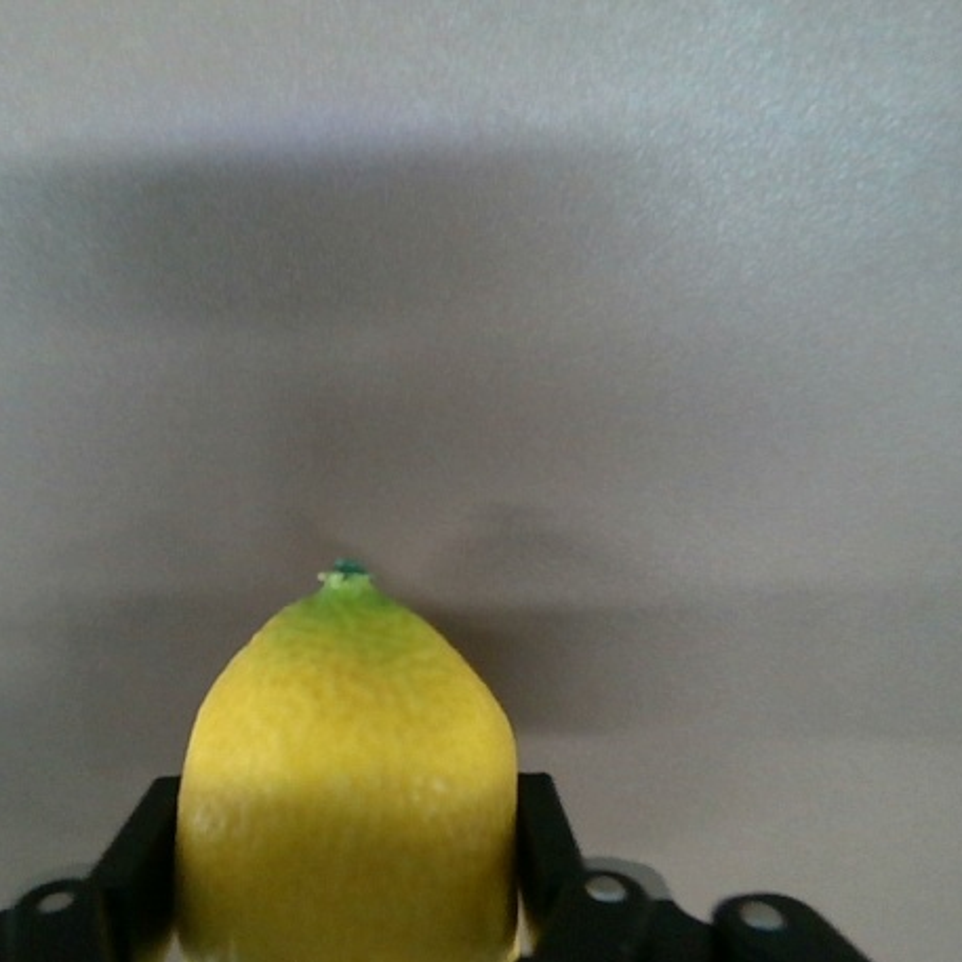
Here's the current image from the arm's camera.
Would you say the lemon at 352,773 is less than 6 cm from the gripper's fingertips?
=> Yes
